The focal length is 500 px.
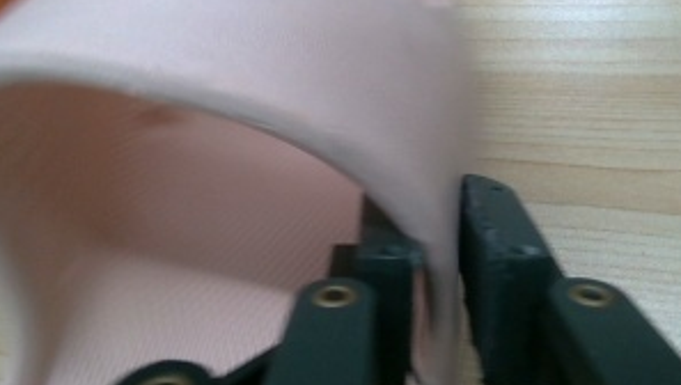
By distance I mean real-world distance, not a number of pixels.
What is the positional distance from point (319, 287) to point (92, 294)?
0.384 feet

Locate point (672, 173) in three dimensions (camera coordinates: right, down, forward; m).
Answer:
(0.094, -0.005, 0.131)

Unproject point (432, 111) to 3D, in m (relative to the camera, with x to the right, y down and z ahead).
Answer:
(0.021, -0.019, 0.113)

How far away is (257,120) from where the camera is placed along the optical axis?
84mm

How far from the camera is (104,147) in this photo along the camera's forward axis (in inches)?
5.93

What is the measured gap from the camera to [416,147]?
0.094m

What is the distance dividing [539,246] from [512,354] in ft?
0.057

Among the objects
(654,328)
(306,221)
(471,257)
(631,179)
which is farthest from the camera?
(306,221)

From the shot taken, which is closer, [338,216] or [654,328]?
[654,328]

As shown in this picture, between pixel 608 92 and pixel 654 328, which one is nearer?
pixel 654 328

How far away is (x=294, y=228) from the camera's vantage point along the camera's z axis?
15.7 centimetres

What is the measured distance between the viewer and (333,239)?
15.1 cm

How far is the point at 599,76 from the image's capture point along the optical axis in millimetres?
149

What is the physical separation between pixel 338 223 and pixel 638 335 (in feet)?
0.334

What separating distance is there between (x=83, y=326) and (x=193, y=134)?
2.65 inches

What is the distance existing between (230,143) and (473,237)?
0.105 meters

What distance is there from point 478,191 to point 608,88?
8.3 centimetres

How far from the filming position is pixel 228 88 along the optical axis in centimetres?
8.4

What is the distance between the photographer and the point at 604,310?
2.52 inches

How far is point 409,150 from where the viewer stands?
0.303 feet

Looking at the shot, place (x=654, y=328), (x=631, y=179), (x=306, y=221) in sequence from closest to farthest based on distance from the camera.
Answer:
(x=654, y=328) → (x=631, y=179) → (x=306, y=221)

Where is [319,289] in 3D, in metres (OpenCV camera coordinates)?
(-0.003, 0.014, 0.074)

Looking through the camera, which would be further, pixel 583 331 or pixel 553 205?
pixel 553 205
